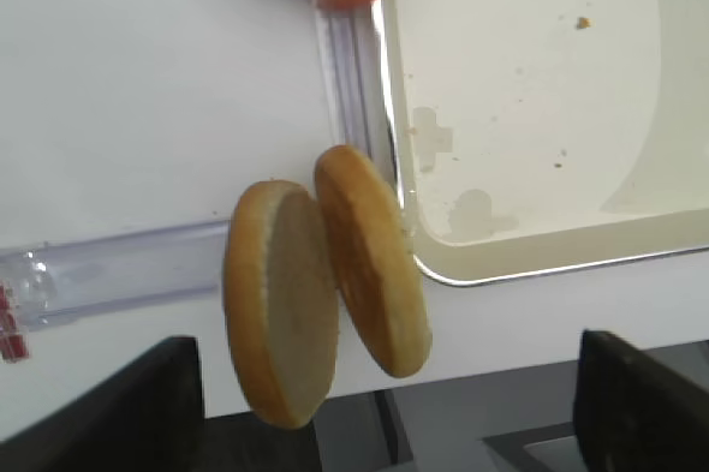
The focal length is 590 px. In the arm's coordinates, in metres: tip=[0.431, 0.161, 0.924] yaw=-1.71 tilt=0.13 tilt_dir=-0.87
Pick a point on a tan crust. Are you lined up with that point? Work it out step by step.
Tan crust: at (375, 268)
Where the gripper would land: (368, 271)
Error right in the image ≈ 0.003 m
Error up in the image ≈ 0.000 m
Image right, in the arm's axes = (cos(yaw), sin(yaw)) = (cos(-1.71), sin(-1.71)) = (-0.139, -0.990)
Image up, in the arm's axes = (-sin(yaw), cos(yaw)) = (0.990, -0.139)
Move = error right * image right + error up * image up = 0.003 * (-0.139, -0.990) + 0.000 * (0.990, -0.139) = (0.000, -0.003) m
Target = tip + move = (0.431, 0.161) + (0.000, -0.003) = (0.431, 0.158) m
Length of the move = sqrt(0.000^2 + (-0.003)^2) = 0.003 m
Lined up (within 0.02 m)? 0.003 < 0.02, so yes
